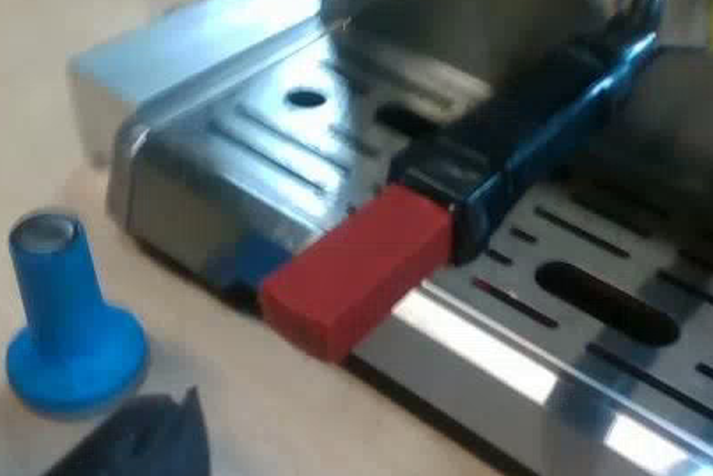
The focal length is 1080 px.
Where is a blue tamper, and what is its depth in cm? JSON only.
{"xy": [76, 354], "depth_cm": 39.1}
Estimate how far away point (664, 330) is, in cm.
37.0
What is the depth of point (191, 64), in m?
0.486
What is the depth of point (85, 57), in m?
0.489
